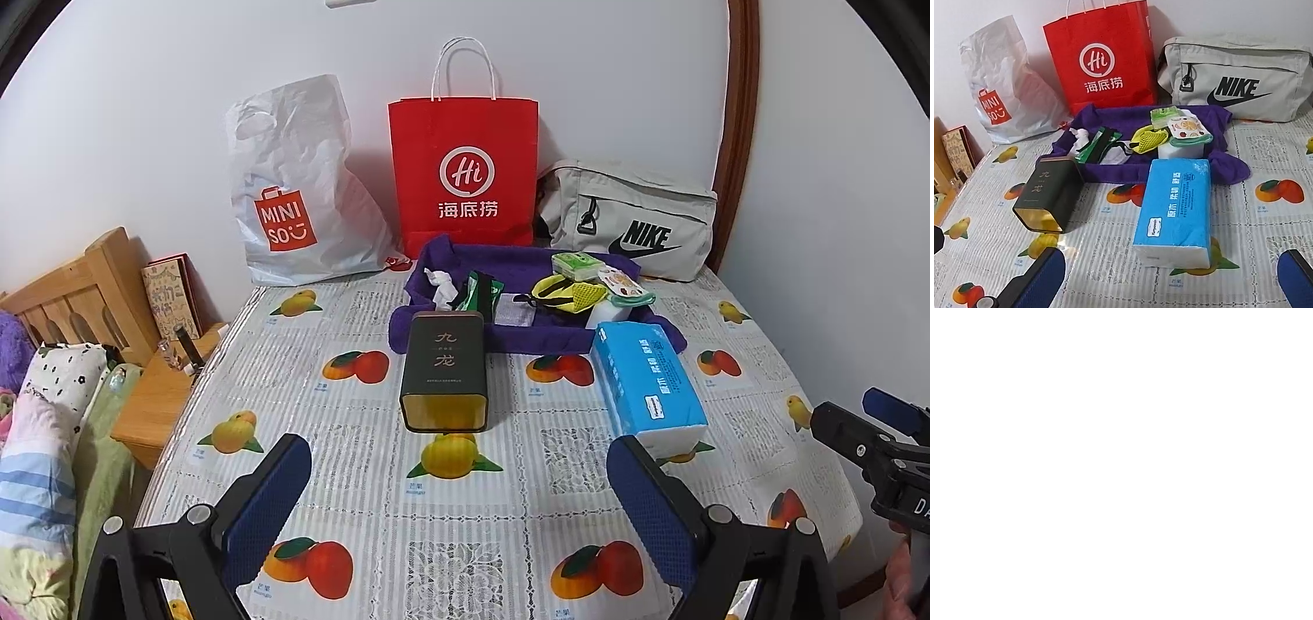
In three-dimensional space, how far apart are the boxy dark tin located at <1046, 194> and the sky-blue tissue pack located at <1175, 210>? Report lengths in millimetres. ~198 millimeters
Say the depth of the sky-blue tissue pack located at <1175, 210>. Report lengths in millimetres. ~301 millimeters
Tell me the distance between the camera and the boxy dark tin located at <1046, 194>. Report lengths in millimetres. ~378 millimeters
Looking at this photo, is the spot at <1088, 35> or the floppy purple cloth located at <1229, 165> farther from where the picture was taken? The spot at <1088, 35>
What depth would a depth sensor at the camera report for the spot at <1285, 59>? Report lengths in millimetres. ~448 millimeters
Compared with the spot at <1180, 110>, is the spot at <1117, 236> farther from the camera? No
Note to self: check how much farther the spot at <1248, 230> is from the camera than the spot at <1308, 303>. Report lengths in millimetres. ~251 millimeters
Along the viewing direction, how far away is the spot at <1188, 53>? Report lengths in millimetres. ~518 millimeters
